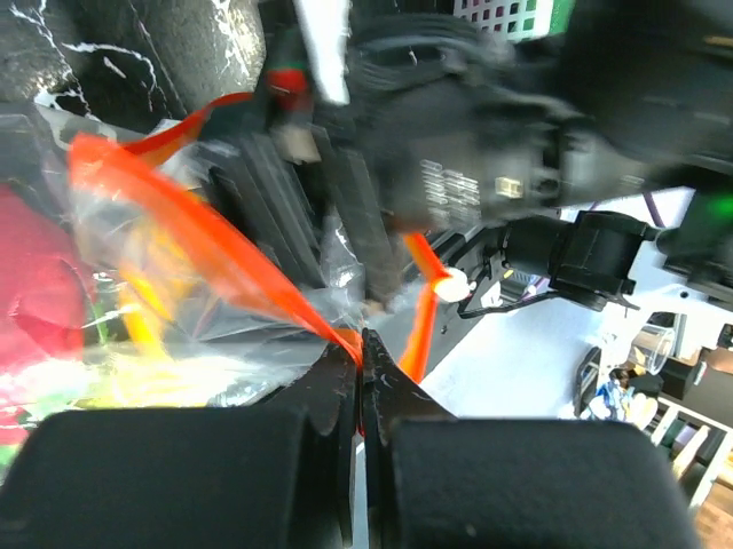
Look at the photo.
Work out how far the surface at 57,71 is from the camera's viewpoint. approx. 8.0 inches
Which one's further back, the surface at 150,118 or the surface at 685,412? the surface at 685,412
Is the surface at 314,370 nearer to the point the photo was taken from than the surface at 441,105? yes
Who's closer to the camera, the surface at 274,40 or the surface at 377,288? the surface at 274,40
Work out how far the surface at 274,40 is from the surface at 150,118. approx. 5.5 inches
